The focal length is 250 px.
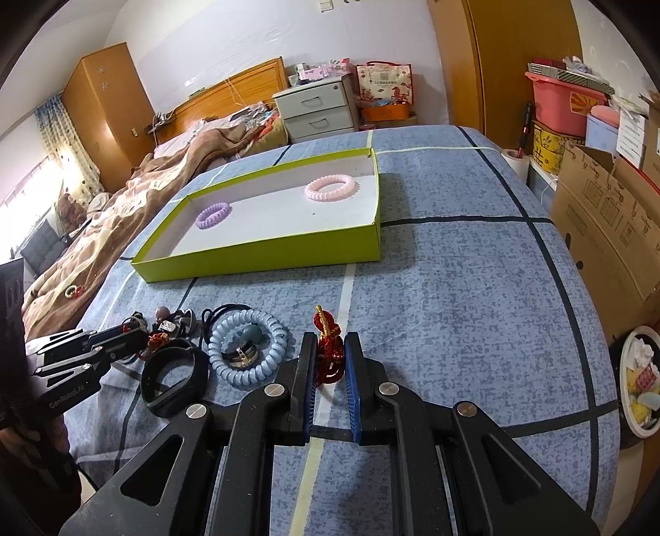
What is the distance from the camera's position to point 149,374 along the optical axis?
0.496 ft

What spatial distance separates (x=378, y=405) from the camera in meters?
0.071

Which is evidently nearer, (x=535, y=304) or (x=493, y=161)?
(x=535, y=304)

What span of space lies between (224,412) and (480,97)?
113.6cm

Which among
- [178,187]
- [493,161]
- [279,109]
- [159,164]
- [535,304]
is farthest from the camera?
[159,164]

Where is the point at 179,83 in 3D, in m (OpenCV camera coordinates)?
(-1.299, -1.688, 1.433)

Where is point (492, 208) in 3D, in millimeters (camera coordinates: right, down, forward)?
(145, -61, 185)

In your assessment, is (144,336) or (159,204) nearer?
(144,336)

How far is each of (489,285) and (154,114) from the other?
2851 millimetres

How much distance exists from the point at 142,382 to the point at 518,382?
0.244 metres

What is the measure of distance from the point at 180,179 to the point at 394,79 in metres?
1.317

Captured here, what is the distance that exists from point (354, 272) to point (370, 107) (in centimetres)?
153.1

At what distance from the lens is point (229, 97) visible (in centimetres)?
145.2

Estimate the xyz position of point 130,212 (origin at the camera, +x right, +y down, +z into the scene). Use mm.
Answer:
(-811, -267, 787)

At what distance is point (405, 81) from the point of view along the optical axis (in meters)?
1.140

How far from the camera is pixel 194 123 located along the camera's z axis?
163.7cm

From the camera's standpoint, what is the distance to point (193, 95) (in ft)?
4.884

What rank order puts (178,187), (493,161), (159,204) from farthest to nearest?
(178,187)
(159,204)
(493,161)

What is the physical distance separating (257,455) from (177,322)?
0.184 meters

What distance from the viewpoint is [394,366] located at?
0.413 ft

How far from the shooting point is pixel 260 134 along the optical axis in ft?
3.833

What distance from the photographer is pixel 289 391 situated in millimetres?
75
